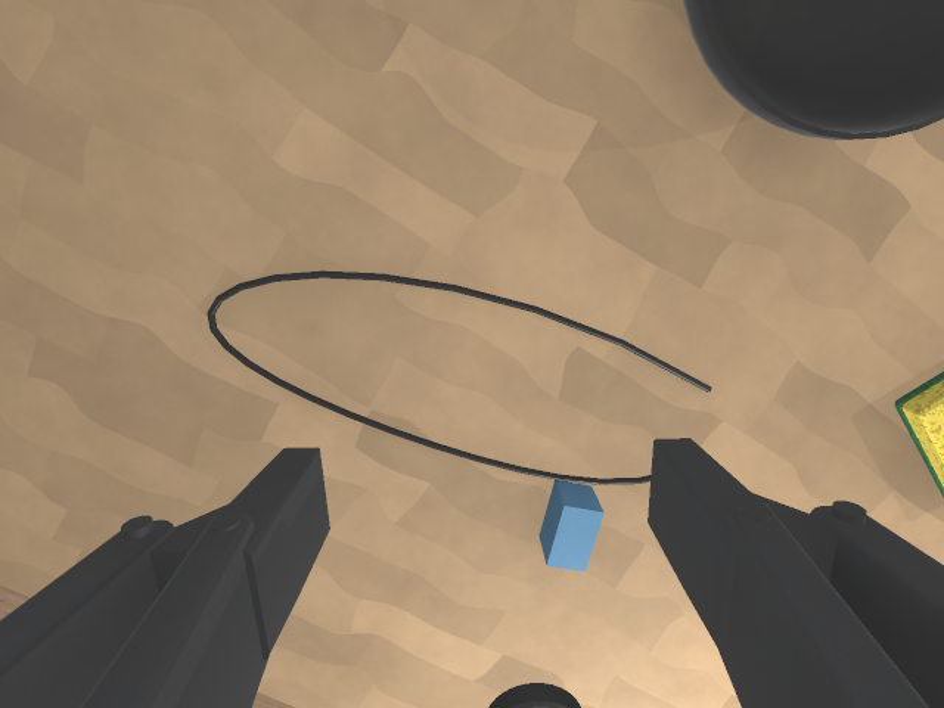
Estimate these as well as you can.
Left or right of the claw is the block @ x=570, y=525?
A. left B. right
B
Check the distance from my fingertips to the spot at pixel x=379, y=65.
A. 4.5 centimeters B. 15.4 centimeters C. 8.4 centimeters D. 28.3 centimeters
D
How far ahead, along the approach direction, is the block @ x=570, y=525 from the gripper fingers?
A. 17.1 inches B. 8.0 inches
B
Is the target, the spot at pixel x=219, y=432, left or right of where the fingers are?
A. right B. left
B
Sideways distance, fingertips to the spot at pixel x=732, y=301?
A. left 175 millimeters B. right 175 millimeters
B
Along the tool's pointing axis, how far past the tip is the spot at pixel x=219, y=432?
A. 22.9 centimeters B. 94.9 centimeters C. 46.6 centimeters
A
